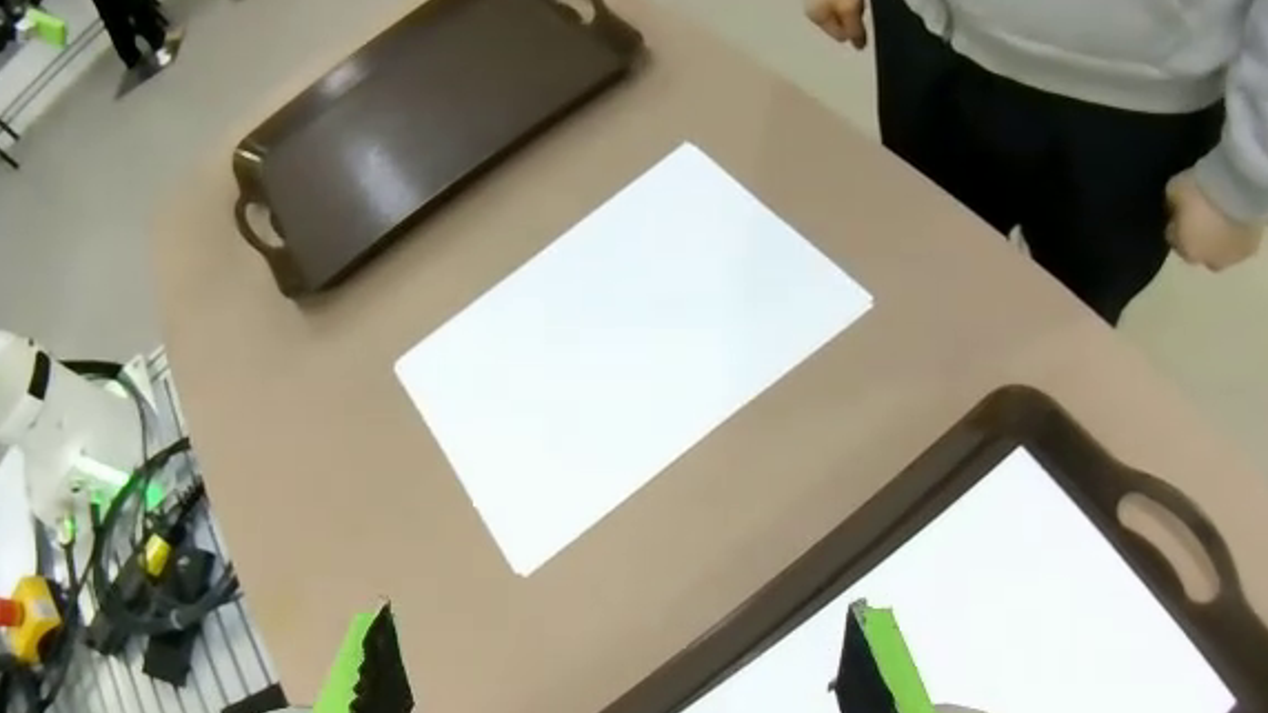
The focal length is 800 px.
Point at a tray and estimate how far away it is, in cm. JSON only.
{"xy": [518, 43], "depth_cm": 74.6}
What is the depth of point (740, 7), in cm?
197.4
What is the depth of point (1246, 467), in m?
0.39
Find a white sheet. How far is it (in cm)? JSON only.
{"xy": [682, 298], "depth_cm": 56.2}
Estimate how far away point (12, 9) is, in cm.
41.5
